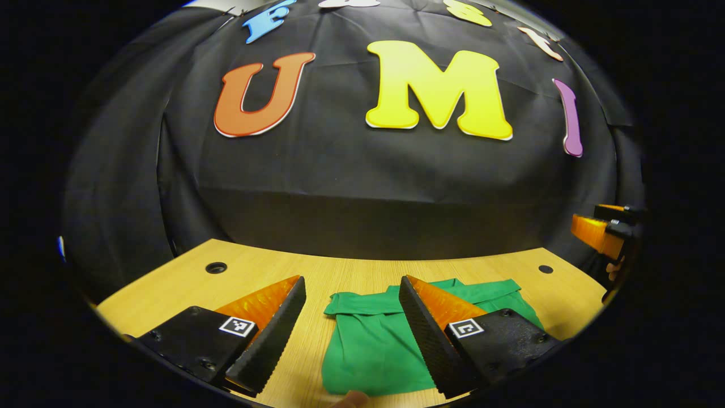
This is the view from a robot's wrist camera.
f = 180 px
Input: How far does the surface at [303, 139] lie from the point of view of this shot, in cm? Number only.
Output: 36.8
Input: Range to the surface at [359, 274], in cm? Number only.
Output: 40.3
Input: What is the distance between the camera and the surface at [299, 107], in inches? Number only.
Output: 13.6
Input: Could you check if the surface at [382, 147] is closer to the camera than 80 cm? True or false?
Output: True.
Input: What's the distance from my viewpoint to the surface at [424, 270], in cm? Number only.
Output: 40.9
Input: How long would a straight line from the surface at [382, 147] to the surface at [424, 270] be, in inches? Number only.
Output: 13.7
